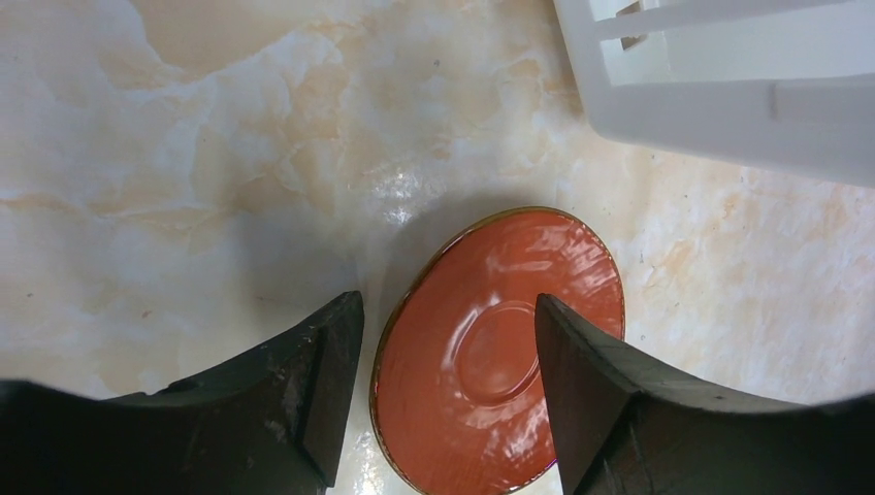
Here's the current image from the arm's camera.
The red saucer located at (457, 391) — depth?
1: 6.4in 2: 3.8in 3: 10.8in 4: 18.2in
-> 1
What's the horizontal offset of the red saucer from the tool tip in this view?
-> Right by 0.2in.
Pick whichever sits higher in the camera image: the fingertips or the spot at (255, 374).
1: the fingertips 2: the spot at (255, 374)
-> 1
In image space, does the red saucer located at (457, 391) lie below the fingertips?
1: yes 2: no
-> 1
